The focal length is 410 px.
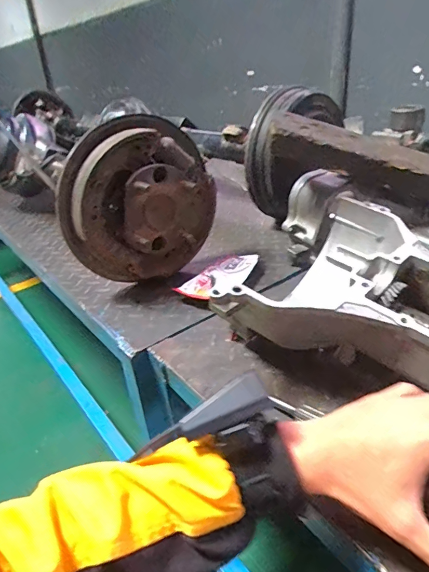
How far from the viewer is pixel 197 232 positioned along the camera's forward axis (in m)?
0.729

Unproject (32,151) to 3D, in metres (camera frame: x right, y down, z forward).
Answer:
(-0.450, -0.332, 1.013)

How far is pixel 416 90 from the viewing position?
2457 millimetres

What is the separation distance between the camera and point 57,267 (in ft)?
2.724

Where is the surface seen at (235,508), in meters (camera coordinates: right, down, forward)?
(0.015, 0.155, 0.285)

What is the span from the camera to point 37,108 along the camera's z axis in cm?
202.9

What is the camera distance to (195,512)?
280 mm

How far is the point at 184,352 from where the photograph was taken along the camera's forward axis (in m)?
0.546

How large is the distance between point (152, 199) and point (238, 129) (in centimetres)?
45.3

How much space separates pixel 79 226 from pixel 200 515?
0.445 metres

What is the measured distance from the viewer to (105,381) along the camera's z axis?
6.455ft

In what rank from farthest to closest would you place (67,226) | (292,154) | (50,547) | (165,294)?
(292,154) → (165,294) → (67,226) → (50,547)

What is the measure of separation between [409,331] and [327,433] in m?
0.139

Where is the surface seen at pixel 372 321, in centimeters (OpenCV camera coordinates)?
(14.9, 3.4, 38.8)

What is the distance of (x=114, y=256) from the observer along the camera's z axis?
2.200 feet

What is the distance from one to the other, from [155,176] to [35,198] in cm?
71.9

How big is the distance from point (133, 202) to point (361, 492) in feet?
1.571

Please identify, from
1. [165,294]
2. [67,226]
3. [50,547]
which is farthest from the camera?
[165,294]

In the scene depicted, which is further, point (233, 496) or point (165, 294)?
point (165, 294)

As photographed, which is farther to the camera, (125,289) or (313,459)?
(125,289)

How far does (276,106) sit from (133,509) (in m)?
0.734

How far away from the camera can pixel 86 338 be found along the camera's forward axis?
1984 mm

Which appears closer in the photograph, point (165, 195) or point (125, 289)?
point (165, 195)
